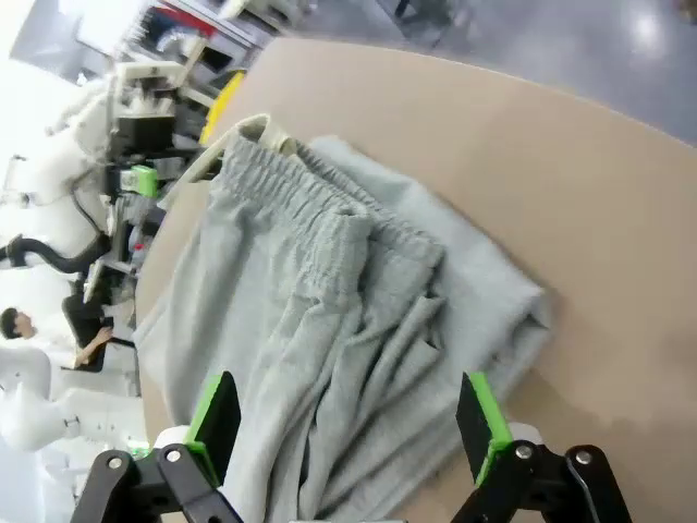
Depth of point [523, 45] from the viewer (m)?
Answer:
Approx. 1.32 meters.
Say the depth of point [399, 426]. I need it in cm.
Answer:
Approx. 20 centimeters.
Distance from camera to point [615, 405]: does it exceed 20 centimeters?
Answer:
No.
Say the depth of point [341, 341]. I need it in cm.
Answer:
Approx. 20 centimeters.
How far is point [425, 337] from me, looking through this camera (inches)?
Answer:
Approx. 8 inches.
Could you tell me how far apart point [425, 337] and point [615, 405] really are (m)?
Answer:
Approx. 0.10 meters.
